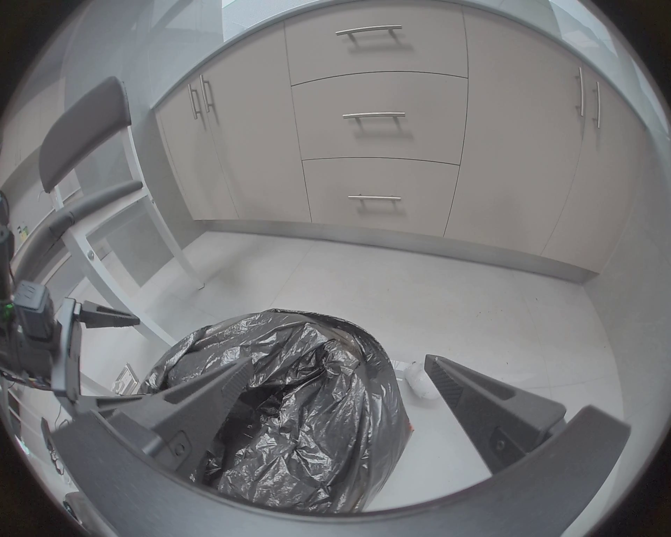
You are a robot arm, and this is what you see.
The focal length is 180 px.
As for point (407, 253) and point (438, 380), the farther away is point (407, 253).
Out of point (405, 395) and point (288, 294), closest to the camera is point (405, 395).
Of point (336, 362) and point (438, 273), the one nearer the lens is point (336, 362).
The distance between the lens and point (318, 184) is 549 mm.
